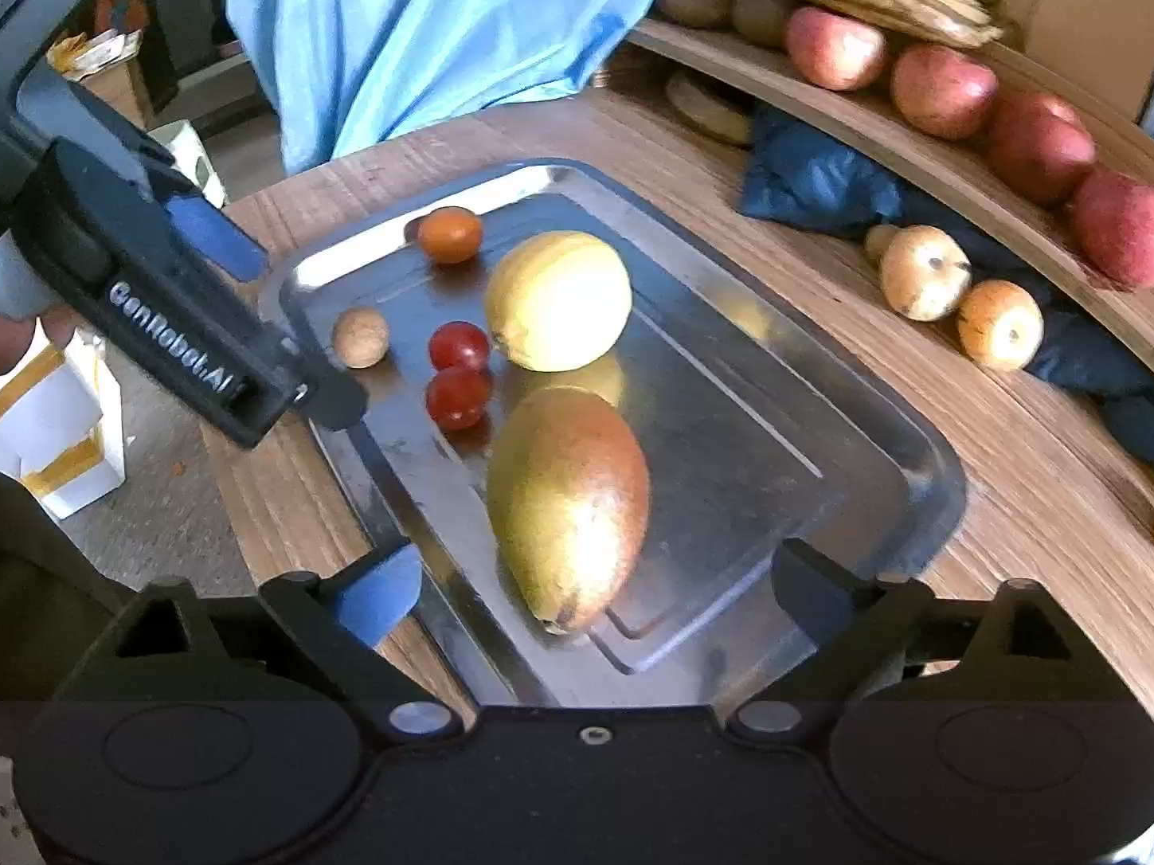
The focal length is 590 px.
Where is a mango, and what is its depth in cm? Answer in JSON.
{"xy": [567, 502], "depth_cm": 15.7}
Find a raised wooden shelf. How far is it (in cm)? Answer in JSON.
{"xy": [908, 164], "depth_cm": 26.9}
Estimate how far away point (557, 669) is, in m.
0.17
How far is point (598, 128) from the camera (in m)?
0.39
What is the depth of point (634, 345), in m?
0.26
